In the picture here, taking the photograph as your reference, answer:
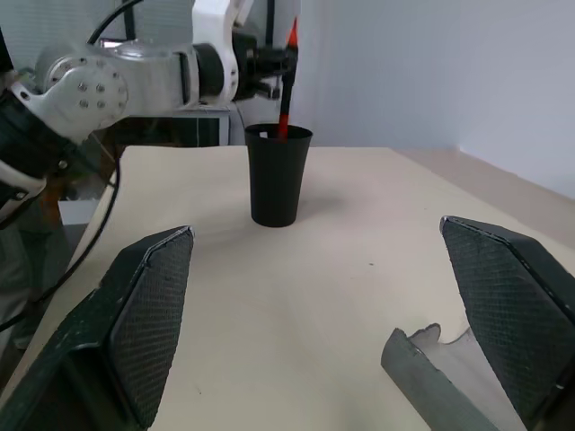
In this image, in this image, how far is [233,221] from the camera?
455 mm

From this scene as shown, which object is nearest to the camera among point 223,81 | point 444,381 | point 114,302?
point 114,302

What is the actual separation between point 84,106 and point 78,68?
0.088 ft

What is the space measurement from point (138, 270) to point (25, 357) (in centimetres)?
25.2

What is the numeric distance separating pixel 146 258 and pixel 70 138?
0.831ft

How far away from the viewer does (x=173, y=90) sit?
12.11 inches

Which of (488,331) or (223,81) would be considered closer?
(488,331)

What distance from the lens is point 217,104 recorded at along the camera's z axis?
35.1cm

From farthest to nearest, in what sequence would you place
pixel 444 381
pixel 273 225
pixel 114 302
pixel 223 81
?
1. pixel 273 225
2. pixel 223 81
3. pixel 444 381
4. pixel 114 302

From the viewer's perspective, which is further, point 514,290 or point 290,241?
point 290,241

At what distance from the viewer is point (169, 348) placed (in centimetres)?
7.9

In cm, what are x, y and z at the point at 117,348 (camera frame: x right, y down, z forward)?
(-2.7, 2.2, 5.7)

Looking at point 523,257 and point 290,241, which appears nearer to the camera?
point 523,257

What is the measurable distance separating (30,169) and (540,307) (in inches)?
12.38

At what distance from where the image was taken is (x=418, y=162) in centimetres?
76.8

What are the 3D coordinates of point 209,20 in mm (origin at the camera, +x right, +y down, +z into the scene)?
(-67, -174, 317)

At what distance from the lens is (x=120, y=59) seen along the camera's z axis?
27.2 centimetres

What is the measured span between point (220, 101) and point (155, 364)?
312mm

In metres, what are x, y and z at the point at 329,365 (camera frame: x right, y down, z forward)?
(0.034, 0.113, 0.265)

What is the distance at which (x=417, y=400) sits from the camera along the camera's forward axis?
0.767 ft

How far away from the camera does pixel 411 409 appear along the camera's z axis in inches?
9.35

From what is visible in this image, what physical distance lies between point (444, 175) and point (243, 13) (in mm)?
524

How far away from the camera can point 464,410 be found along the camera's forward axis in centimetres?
20.2
